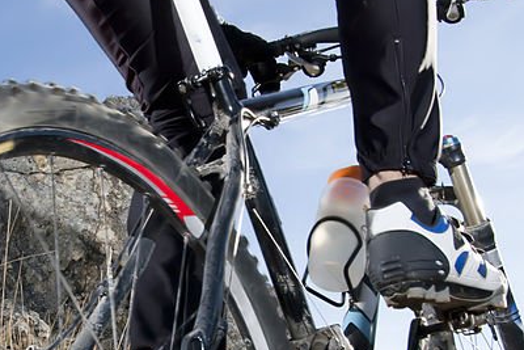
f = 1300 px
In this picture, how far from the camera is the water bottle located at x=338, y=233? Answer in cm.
Around 166.2 cm

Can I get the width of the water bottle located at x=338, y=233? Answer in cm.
Around 6.8 cm

